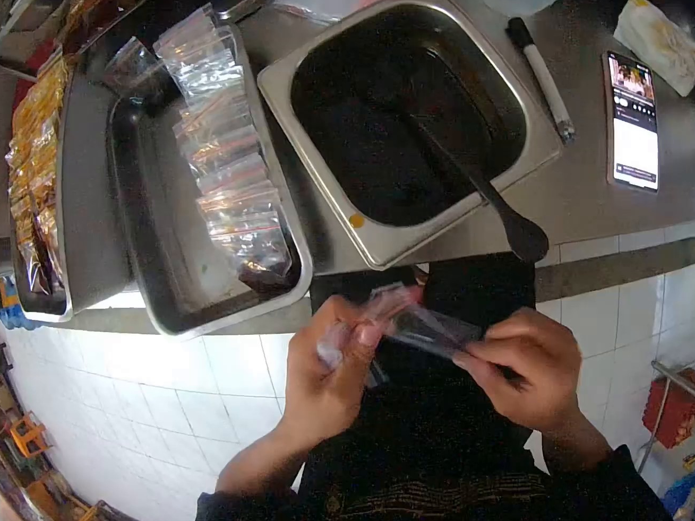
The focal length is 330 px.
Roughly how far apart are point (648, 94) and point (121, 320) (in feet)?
7.193

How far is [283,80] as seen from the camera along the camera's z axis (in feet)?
0.695

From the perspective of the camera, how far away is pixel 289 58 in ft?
0.694

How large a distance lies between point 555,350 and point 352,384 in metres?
0.147

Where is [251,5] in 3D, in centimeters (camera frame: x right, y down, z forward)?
(-12.6, -29.7, 29.1)

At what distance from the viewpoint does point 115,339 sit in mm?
1396

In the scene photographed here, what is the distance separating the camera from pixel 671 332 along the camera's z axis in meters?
0.958

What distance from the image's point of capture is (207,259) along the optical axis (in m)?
0.338

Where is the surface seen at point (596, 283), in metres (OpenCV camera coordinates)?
(0.969, 0.106, 1.011)

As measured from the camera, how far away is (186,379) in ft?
4.634

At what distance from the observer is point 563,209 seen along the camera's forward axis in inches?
10.88

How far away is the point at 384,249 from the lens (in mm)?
211

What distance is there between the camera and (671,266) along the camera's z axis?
1.025 meters

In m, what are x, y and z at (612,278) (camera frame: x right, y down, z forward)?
(1.067, 0.090, 1.010)
